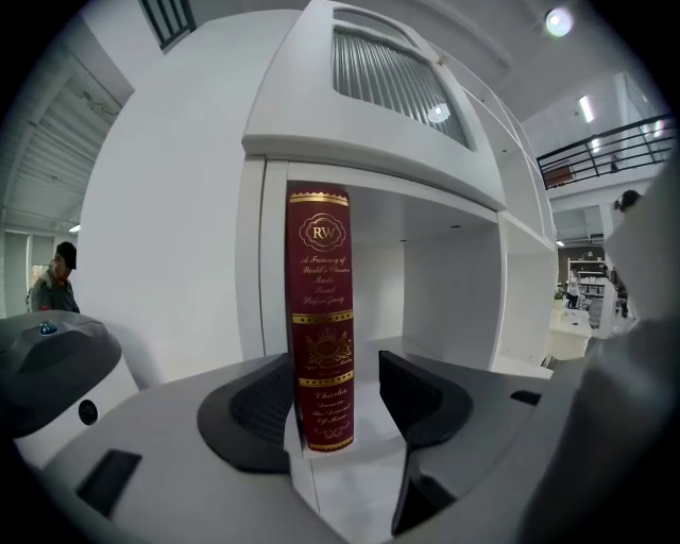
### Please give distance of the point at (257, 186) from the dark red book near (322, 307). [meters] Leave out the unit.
0.090

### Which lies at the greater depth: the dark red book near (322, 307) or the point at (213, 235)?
point at (213, 235)

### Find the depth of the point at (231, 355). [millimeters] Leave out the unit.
326

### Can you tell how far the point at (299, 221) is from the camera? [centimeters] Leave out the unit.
9.7

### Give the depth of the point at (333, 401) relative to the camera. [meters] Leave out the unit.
0.101

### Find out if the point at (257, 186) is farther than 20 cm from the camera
no

